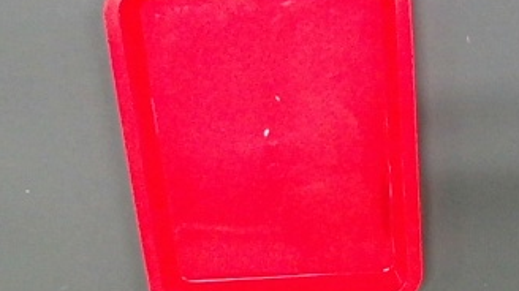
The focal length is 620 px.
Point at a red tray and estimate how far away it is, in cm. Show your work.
Location: (263, 75)
Opposite edges: (127, 152), (414, 126)
Span in the image = √((414 - 127)² + (152 - 126)²) = 288 px
Real span ≈ 26.5 cm
Depth = focal length × real span / span in the image = 620 × 26.5 / 288 = 57.0 cm
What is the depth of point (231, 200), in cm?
59.9
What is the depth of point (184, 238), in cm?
61.1
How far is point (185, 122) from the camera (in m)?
0.58
